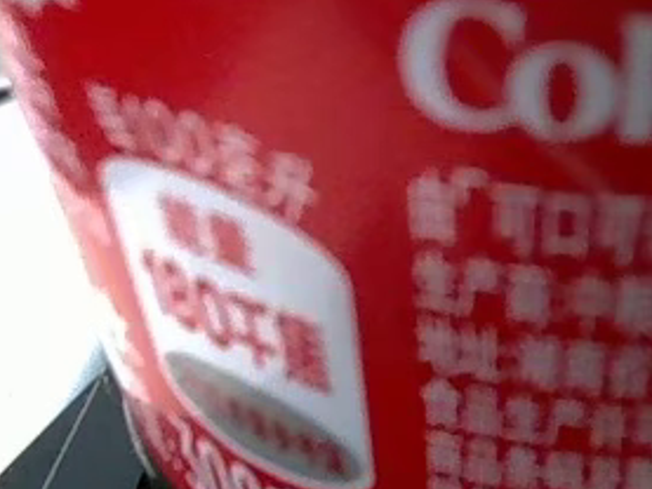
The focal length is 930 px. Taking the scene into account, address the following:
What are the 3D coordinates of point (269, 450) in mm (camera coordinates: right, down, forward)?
(-3, 12, 54)

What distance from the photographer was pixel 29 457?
7.0 centimetres

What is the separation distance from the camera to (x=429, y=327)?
0.045 metres

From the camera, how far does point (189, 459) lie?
0.058 meters

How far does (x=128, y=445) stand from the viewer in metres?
0.069

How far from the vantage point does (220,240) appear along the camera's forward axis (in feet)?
0.158

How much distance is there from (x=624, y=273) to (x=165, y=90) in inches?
0.89

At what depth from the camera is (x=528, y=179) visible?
3.9cm

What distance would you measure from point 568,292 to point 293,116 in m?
0.015

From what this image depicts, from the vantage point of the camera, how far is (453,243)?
42 millimetres

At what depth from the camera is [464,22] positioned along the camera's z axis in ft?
0.119

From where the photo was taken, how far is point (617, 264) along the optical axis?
1.58 inches

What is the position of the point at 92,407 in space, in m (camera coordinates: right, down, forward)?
(-0.017, 0.012, 0.074)

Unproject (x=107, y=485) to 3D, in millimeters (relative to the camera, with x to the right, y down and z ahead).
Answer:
(-15, 16, 66)

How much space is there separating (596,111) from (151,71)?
0.021 meters
